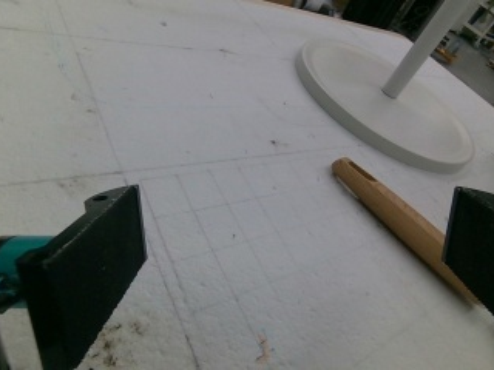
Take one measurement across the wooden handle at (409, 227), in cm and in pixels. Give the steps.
Real size ~ 1.9 cm
Edge pixels: (399, 239), (421, 216)
Size in the image = sqrt((421 - 399)**2 + (239 - 216)**2) = 32 px
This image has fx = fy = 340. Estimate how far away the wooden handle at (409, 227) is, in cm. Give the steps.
Depth = focal length * real size / size in the image = 340 * 1.9 / 32 = 20.2 cm
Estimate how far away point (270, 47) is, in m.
0.351
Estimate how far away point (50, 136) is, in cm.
16.6
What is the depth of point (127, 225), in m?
0.082
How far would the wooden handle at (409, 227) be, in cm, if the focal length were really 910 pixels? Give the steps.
Depth = focal length * real size / size in the image = 910 * 1.9 / 32 = 54.0 cm
